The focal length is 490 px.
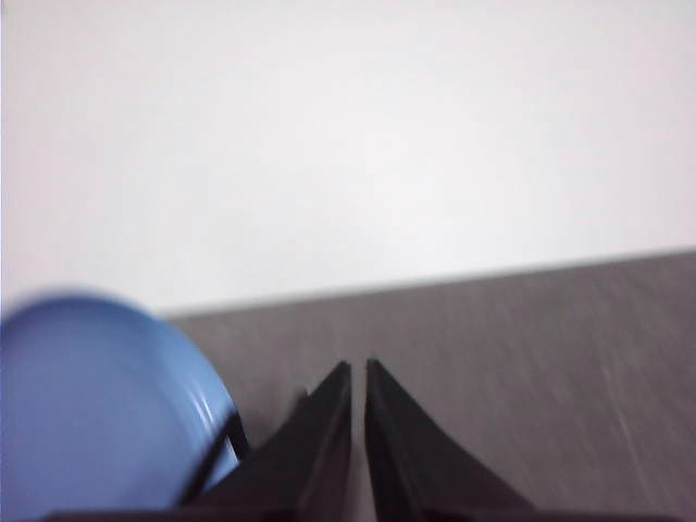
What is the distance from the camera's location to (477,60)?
631 mm

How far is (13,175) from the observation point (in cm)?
72.6

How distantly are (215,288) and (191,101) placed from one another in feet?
0.939

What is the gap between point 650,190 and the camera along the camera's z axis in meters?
0.696

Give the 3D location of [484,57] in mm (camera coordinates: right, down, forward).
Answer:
(163, -259, 629)

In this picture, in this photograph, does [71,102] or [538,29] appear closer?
[538,29]

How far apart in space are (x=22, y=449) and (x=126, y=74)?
1.705 feet

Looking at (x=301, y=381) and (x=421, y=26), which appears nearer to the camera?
(x=301, y=381)

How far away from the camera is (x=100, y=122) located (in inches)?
27.16

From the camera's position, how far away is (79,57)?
2.119 feet

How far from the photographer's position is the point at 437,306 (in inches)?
25.72

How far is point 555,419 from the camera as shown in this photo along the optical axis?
0.391 m

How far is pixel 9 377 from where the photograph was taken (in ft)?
1.022

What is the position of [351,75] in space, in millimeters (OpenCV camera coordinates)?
(-6, -243, 647)

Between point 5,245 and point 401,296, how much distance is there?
62.4 cm

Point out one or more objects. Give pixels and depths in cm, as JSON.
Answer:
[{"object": "blue plate", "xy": [98, 402], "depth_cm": 33.3}]

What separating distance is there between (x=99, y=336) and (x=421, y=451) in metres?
0.334
